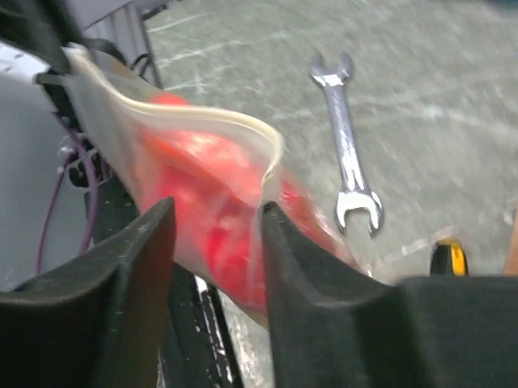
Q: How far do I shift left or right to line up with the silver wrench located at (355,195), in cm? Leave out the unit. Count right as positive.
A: +12.1
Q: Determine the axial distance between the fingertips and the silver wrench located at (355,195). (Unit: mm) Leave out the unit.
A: 142
